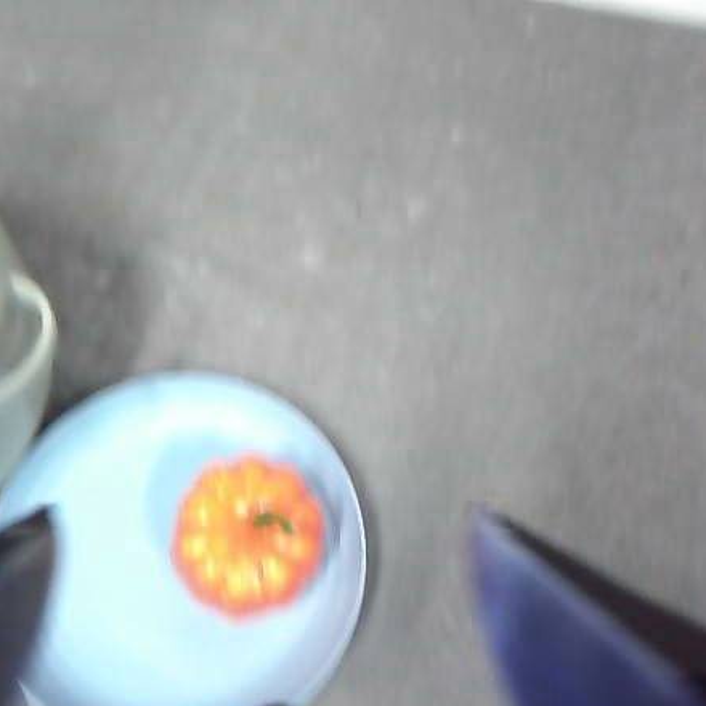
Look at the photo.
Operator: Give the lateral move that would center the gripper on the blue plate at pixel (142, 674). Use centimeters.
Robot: 6 centimeters to the left.
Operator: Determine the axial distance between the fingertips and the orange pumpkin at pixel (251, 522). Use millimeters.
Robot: Around 195 millimeters to go.
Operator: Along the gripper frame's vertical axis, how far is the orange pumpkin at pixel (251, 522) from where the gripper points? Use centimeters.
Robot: It's 12 centimeters down.
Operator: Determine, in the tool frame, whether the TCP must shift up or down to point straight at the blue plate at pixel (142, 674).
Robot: You'd move down.
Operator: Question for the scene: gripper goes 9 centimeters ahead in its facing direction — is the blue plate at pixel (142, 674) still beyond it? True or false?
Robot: True
